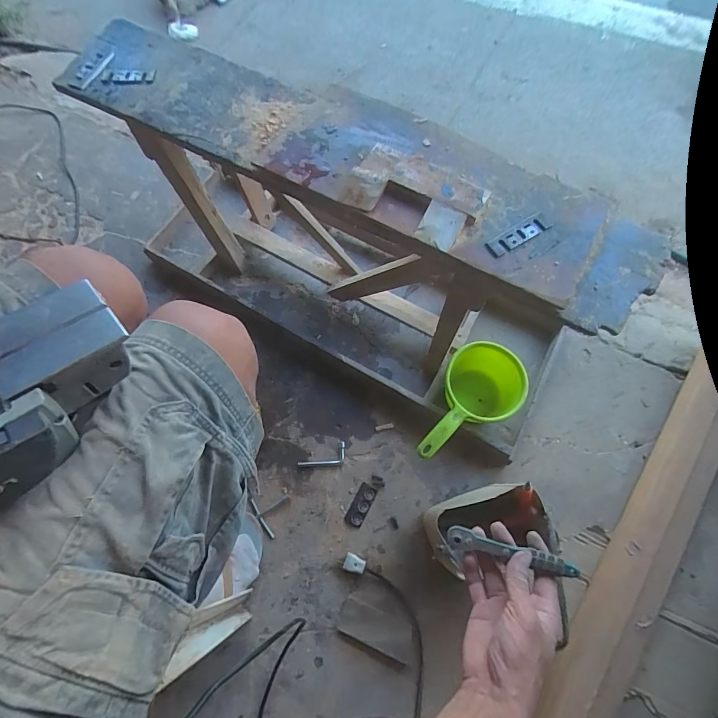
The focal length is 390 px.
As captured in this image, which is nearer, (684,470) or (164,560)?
(164,560)

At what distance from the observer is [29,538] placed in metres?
0.294

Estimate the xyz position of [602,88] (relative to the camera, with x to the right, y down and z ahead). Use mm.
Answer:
(866, -963, 1394)

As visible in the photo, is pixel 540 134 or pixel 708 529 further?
pixel 540 134

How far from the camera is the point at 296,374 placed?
86.3cm

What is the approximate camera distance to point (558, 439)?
2.629 ft

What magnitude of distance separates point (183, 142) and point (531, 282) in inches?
20.15

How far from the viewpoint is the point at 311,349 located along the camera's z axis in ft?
2.787

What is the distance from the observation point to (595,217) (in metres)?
0.474

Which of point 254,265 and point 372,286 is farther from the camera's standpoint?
point 254,265

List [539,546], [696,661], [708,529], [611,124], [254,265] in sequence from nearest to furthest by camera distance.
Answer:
[539,546]
[696,661]
[708,529]
[254,265]
[611,124]

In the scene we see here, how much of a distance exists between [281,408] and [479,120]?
125.0 cm

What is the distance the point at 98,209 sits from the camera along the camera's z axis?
104.2 centimetres

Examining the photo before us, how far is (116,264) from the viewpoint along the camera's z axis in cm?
44.5

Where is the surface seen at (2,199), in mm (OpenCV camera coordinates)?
(-967, -433, 1063)

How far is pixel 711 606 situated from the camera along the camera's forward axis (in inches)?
26.81

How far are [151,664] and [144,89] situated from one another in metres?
0.726

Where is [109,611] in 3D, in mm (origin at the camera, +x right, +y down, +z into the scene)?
(-195, 197, 307)

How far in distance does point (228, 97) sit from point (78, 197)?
0.727m

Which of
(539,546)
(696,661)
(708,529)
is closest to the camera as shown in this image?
(539,546)

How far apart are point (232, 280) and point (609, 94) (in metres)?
1.468

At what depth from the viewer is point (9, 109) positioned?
3.829 feet

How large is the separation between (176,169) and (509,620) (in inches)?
30.18
